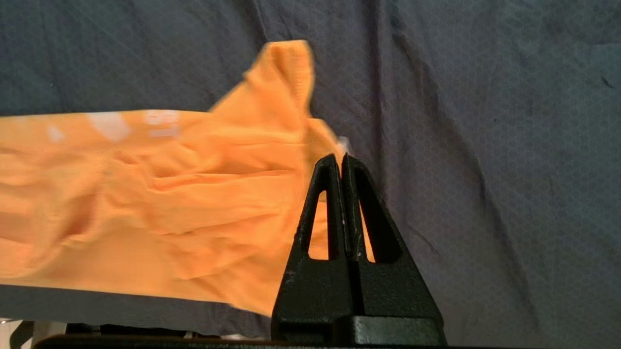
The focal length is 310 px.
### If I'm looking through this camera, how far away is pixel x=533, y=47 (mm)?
Looks like 264 millimeters.

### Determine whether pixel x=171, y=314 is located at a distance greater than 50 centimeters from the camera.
No

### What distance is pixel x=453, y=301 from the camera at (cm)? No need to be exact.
28 centimeters from the camera.

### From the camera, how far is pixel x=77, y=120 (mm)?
I'd estimate 269 millimeters.

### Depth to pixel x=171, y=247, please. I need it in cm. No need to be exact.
The depth is 26 centimeters.

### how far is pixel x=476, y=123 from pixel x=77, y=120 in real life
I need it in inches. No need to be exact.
~14 inches

